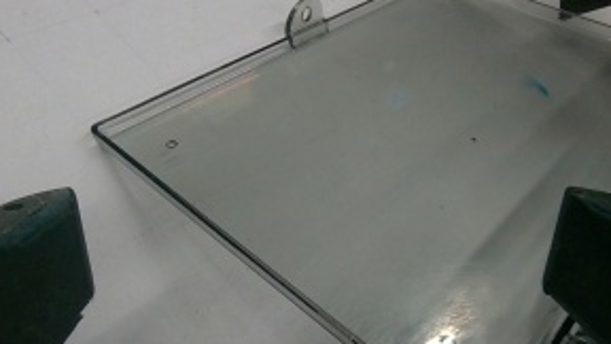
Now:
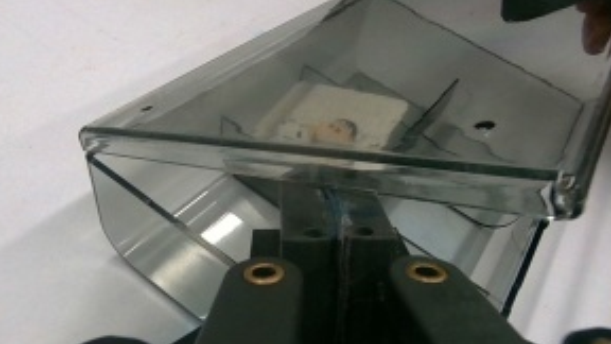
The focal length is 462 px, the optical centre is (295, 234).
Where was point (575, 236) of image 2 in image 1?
out of view
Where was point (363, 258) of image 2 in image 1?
moved
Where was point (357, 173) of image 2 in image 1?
moved
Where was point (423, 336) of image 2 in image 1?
on the gripper
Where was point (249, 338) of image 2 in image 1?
on the gripper
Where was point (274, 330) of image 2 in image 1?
on the gripper
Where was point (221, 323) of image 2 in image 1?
on the gripper
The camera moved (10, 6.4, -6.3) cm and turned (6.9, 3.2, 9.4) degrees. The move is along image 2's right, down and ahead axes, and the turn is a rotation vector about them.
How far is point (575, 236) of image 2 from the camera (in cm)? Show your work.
Match in image 1: out of view, so can't triangulate
Estimated depth: about 22.6 cm
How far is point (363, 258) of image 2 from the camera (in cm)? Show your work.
Match in image 1: it moved, so can't triangulate
Estimated depth: about 8.5 cm
